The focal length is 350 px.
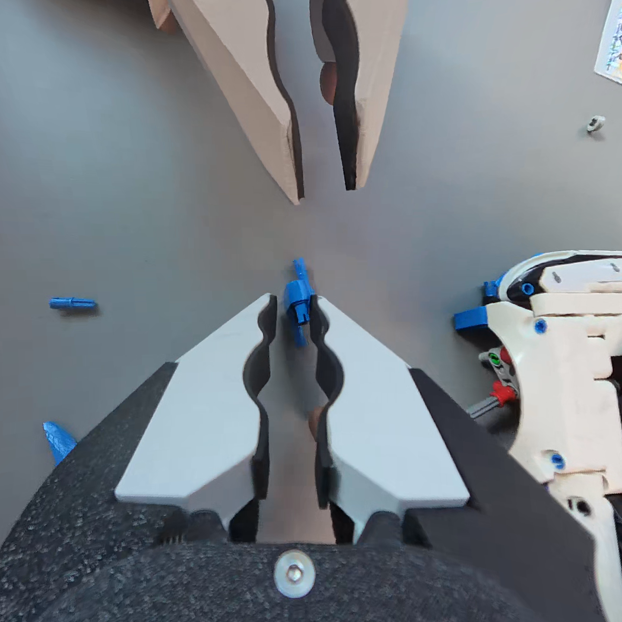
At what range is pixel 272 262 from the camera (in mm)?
164

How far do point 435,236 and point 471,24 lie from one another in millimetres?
129

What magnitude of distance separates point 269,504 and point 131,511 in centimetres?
10.0

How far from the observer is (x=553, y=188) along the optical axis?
0.200 meters

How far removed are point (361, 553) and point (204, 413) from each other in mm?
44

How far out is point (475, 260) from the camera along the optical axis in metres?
0.184

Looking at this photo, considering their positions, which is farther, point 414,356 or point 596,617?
point 414,356

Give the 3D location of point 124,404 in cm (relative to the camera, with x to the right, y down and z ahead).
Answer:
(-4.4, 2.2, 7.9)

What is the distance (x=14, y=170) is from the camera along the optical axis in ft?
0.493

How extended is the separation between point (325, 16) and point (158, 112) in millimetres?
98

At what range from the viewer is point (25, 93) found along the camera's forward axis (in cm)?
15.7

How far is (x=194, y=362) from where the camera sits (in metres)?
0.094

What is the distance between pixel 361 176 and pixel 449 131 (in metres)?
0.107

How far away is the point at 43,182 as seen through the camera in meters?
0.152

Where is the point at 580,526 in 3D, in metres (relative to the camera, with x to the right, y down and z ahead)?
(0.092, 0.075, 0.120)

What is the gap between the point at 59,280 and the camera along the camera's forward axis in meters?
0.146

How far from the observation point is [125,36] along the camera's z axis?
0.171m

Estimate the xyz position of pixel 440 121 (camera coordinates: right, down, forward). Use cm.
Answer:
(6.8, -10.0, 19.5)

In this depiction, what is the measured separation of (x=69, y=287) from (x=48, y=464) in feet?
0.239
